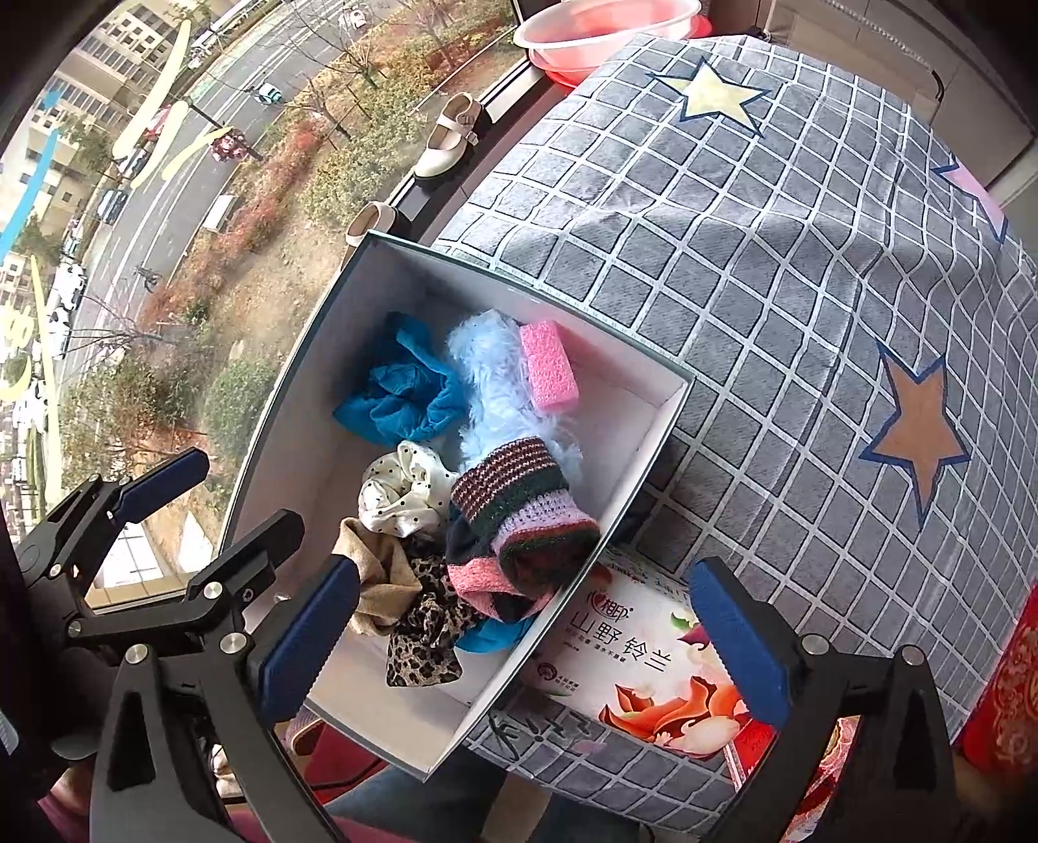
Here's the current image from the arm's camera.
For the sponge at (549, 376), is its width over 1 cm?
Yes.
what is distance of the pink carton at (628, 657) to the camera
19.3 cm.
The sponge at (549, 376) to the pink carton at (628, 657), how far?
16.0 cm.
